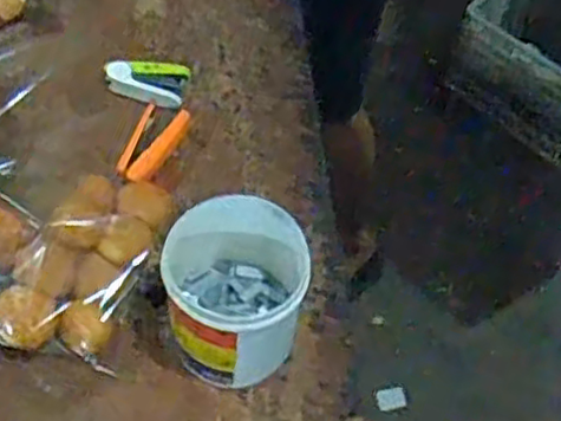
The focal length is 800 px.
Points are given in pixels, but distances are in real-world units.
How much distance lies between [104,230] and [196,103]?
0.665ft

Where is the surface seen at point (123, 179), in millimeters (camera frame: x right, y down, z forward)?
(-151, -30, 760)

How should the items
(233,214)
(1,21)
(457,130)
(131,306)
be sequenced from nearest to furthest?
(233,214), (131,306), (457,130), (1,21)

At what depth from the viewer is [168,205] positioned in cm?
75.3

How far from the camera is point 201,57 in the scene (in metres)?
0.874

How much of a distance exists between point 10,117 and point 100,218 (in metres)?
0.209

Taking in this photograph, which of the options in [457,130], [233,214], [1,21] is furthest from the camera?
[1,21]

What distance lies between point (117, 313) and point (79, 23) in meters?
0.372

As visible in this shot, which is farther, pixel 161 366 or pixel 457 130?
pixel 457 130

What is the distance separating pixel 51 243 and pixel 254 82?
0.303 meters

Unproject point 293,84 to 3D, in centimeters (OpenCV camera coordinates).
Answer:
(1.4, -13.8, 87.7)

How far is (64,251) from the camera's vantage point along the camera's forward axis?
2.238 feet

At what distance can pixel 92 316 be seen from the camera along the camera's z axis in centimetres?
67.7

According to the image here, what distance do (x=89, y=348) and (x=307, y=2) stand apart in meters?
0.464

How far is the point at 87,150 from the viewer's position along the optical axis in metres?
0.809

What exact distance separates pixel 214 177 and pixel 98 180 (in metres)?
0.116

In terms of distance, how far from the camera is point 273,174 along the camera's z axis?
0.808 metres

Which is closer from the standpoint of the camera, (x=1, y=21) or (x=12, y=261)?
(x=12, y=261)

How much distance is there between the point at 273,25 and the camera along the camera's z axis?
911mm

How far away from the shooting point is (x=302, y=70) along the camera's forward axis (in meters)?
0.886

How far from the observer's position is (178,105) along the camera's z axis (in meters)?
0.827

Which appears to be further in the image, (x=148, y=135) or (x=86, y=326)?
(x=148, y=135)

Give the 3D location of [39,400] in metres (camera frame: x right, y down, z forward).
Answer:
(-0.199, 0.156, 0.650)
